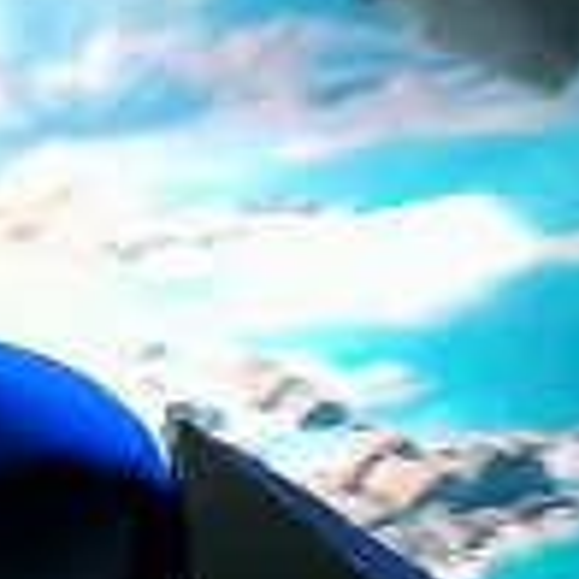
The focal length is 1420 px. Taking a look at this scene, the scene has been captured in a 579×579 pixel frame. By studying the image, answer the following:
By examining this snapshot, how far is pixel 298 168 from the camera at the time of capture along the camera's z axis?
2.884 ft

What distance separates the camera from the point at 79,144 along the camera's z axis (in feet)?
2.553

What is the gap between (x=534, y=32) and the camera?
43.99 inches

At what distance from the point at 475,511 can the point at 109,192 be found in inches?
10.98

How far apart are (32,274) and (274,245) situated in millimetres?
171

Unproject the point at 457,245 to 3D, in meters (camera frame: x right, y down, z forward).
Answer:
(0.108, -0.029, 0.938)

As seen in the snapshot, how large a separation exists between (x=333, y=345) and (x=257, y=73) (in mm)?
189

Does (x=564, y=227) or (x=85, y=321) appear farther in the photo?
(x=564, y=227)

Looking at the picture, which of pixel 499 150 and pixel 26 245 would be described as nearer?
pixel 26 245

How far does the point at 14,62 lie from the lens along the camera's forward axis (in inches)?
30.55

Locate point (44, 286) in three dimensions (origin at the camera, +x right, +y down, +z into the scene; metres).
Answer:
(-0.125, -0.001, 0.718)

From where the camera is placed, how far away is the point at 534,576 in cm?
83.8

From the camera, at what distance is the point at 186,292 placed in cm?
77.6

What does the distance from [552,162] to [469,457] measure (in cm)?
28.4

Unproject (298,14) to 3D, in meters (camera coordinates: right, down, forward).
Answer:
(0.006, -0.183, 0.948)

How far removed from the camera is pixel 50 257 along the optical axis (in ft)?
2.397

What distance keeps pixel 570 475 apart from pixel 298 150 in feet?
0.852

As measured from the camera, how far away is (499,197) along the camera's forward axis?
98.8cm

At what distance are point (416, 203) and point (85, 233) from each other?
26.3 centimetres

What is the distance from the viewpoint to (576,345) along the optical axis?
962 millimetres
